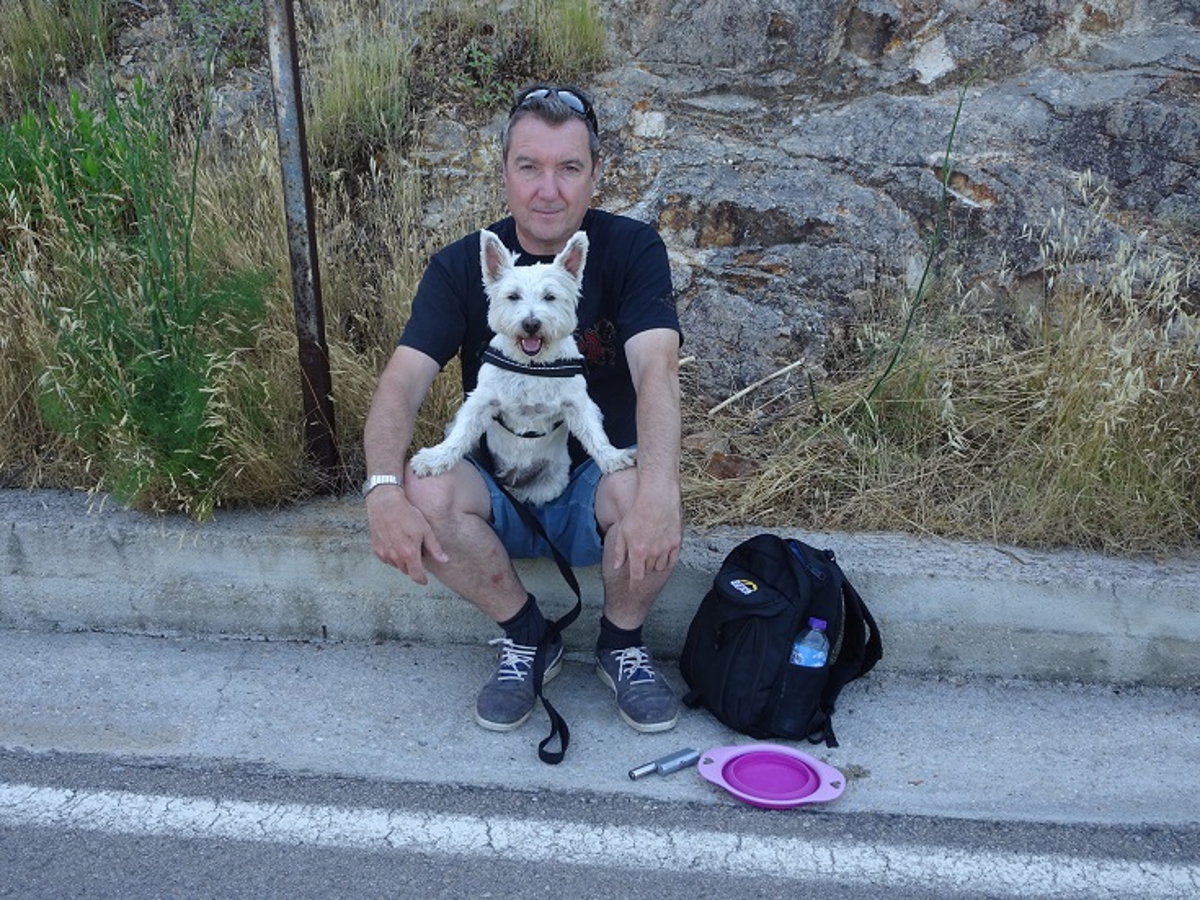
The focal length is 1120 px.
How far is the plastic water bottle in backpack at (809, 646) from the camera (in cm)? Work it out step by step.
Edges: (812, 617), (812, 668)
Actual size ≈ 15.0 cm
Size in the image = 668 - 617 = 51 px
Distance from the camera = focal length × actual size / size in the image = 1120 × 15.0 / 51 = 329.4 cm
